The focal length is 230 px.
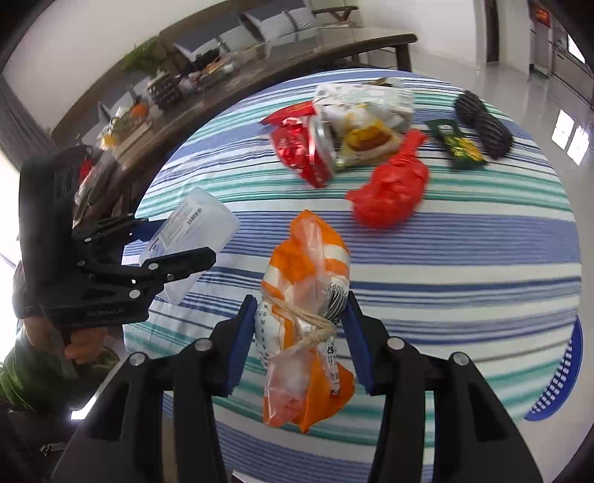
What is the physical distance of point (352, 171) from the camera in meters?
0.23

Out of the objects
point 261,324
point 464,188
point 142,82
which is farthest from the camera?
point 142,82

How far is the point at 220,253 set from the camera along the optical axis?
0.22 meters

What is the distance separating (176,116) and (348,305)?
644 millimetres

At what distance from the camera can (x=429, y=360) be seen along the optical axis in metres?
0.07

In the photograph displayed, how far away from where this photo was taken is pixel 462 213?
168mm

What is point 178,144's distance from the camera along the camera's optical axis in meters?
0.44

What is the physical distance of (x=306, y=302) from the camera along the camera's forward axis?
10.1cm

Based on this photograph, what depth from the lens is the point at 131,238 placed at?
169 mm

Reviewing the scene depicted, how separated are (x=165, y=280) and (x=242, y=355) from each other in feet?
0.27

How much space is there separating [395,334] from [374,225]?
0.08 metres

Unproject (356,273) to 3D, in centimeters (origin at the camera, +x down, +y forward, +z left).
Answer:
(2.1, 17.2, -4.6)

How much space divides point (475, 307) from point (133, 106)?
88.0cm

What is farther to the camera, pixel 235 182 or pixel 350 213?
pixel 235 182

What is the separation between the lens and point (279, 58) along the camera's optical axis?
0.51 metres

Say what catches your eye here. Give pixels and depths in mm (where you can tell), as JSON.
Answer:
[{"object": "box", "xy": [197, 219], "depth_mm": 157}, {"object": "blue basket", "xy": [561, 379]}, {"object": "green wrapper", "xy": [459, 147], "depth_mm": 184}, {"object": "orange-and-white plastic bag", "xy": [308, 253], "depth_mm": 110}]

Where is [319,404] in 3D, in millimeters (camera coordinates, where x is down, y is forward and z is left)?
(70, 83, -10)

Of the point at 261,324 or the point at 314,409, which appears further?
the point at 261,324
